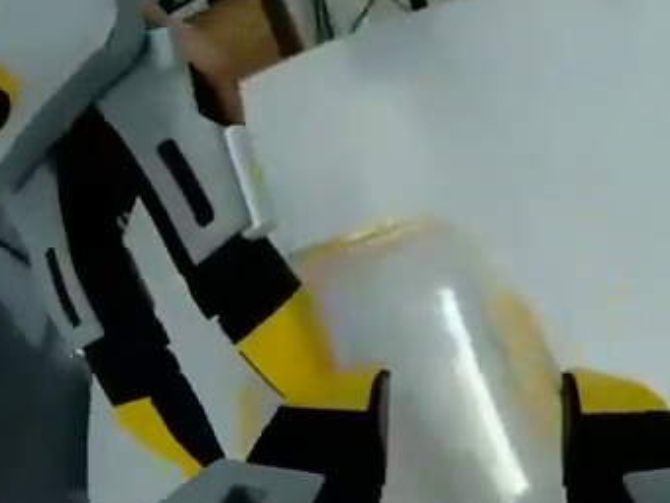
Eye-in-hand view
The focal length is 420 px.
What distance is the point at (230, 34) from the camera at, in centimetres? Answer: About 170.1 cm
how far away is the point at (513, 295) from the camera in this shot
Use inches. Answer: About 8.3 in
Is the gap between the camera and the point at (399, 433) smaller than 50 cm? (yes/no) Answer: Yes
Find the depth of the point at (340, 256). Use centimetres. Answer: About 28.3 cm
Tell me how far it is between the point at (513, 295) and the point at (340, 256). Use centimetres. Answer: About 11.9 cm
